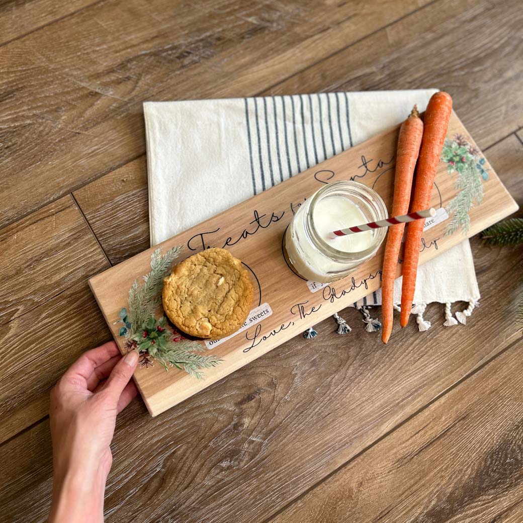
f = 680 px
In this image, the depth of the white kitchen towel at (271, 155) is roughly 81.0 centimetres.
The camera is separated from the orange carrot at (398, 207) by 75.7 centimetres.
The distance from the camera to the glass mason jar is 66.6 centimetres.
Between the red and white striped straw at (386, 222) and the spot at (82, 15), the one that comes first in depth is the red and white striped straw at (386, 222).
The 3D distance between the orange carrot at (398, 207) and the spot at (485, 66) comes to 25.8 centimetres.
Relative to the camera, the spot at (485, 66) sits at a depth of 86.9 centimetres.
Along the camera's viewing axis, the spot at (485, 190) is 79.4 centimetres out.
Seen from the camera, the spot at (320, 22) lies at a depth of 86.1 centimetres.
